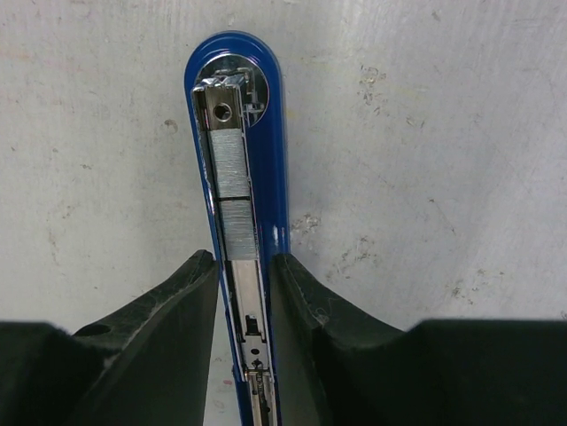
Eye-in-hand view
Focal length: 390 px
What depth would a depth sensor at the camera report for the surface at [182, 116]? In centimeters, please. Approximately 15.5 centimetres
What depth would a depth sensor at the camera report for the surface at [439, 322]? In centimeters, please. Approximately 3.6 centimetres
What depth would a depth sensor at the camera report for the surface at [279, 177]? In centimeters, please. Approximately 15.6 centimetres
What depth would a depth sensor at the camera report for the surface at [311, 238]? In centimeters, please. Approximately 17.8 centimetres
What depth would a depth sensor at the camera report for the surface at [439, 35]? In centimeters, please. Approximately 14.1 centimetres
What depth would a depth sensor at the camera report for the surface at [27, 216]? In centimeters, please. Approximately 17.7 centimetres
